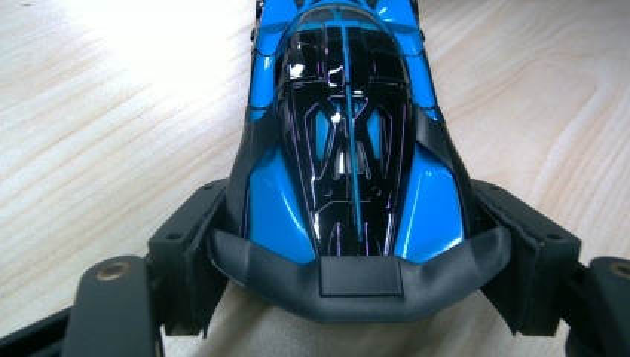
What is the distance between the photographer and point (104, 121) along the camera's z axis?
0.13m

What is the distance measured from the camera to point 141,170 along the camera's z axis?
119 millimetres

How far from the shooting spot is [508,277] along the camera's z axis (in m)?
0.07

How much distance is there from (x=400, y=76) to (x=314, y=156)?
1.33 inches

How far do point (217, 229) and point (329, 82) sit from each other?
4.5cm

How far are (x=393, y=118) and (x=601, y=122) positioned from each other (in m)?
0.11

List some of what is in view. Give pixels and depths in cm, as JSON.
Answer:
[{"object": "car", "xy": [345, 149], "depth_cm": 7.6}, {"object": "pale wooden table", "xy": [112, 134], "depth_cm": 12.7}]

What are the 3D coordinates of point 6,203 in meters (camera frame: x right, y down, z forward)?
(-0.108, 0.008, 0.112)

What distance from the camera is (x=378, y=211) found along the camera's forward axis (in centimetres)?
7.1

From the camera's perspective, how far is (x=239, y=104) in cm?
13.5

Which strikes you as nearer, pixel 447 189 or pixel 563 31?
pixel 447 189

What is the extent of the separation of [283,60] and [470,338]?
0.316ft

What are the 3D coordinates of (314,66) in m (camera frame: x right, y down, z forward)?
(0.000, -0.030, 0.086)

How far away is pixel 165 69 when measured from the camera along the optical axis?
0.478ft

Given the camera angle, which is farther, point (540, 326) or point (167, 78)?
point (167, 78)

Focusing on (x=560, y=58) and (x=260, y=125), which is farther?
(x=560, y=58)

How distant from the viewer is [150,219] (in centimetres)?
10.9

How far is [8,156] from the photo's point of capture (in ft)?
0.40
